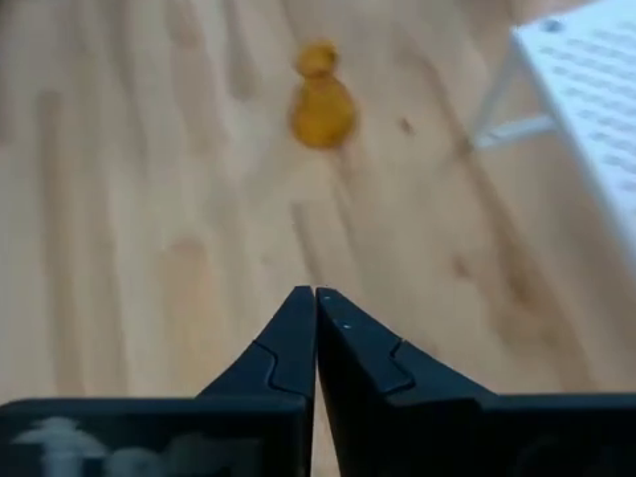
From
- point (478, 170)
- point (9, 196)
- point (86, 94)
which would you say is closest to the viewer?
point (478, 170)

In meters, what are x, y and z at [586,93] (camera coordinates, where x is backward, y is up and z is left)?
(-0.269, 0.086, -0.159)

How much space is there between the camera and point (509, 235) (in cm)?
38.9

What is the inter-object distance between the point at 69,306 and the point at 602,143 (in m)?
0.442

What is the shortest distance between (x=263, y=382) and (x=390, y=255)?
13.28 inches

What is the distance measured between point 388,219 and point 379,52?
0.186m

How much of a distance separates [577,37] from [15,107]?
1.830 feet

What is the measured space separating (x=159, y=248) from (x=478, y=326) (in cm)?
29.6

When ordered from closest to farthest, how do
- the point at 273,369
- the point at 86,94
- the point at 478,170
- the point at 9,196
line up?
the point at 273,369 < the point at 478,170 < the point at 9,196 < the point at 86,94

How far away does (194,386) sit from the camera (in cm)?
36.7

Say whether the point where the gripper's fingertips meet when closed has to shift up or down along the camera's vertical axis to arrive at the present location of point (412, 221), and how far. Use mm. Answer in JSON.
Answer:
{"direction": "up", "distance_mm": 33}

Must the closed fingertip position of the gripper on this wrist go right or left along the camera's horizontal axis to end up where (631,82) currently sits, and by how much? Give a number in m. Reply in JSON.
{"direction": "right", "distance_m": 0.182}

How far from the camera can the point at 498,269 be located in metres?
0.381

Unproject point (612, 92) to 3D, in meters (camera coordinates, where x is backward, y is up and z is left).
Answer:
(-0.267, 0.086, -0.173)

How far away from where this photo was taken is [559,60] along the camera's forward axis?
0.908 feet

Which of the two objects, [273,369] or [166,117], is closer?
[273,369]

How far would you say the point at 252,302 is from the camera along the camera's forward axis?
0.387m

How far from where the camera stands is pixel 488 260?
384 millimetres

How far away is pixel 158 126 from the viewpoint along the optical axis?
45.3 cm

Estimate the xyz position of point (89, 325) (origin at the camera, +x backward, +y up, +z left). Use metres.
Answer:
(-0.391, -0.082, 0.216)

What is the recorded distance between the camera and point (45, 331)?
0.392m

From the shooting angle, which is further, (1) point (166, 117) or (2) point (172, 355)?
(1) point (166, 117)

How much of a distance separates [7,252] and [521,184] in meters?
0.509

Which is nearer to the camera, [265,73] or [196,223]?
[196,223]

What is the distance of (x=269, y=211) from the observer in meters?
0.413

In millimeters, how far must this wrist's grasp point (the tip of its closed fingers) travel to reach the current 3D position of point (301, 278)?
282

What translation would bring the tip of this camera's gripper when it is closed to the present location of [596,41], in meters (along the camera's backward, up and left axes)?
(-0.168, 0.139, -0.170)
